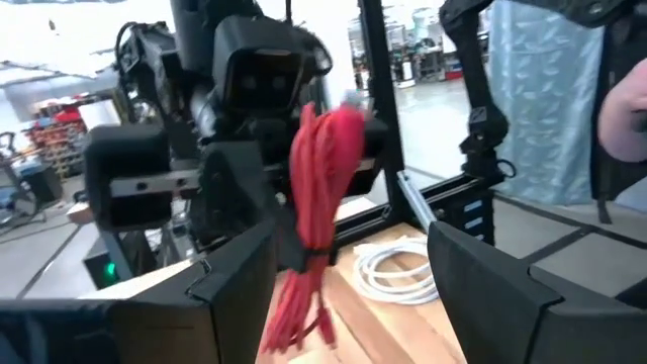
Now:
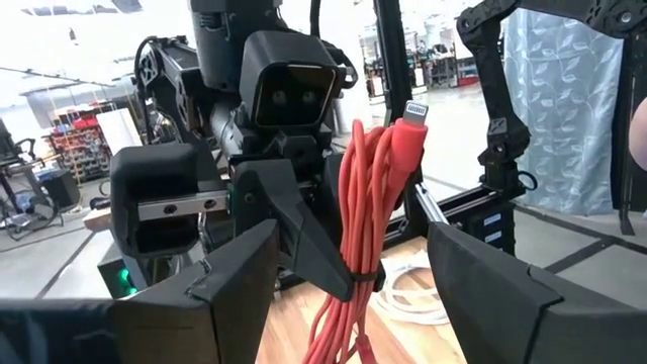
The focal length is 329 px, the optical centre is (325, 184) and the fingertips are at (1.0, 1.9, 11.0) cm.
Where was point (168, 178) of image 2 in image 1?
[139, 156]
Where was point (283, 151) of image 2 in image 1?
[253, 133]
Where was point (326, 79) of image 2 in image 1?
[295, 64]
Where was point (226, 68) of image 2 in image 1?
[204, 52]
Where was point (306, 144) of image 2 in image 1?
[275, 127]
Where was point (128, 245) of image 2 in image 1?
[102, 219]
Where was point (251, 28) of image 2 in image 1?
[224, 14]
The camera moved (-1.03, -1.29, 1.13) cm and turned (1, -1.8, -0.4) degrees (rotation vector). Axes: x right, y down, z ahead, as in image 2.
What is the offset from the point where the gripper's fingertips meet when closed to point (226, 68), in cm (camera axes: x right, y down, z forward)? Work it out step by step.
In image 1: (204, 52)
Lens distortion: small
Without the rotation = (204, 52) rotated by (-1, 1.8, 0.4) degrees = (217, 59)
Disparity in x = 217 - 226 = -9 px, too small to triangulate
Estimated depth ≈ 22.2 cm
Right of the camera = (x - centre x) × depth / focal length = (226 - 325) × 22.2 / 329 = -6.7 cm
Down from the camera = (y - centre y) × depth / focal length = (68 - 184) × 22.2 / 329 = -7.8 cm
Offset = (right, down, depth) - fingertips = (-6.7, -7.8, 22.2) - (1.0, 1.9, 11.0) = (-7.7, -9.7, 11.2) cm
Between the fingers? no
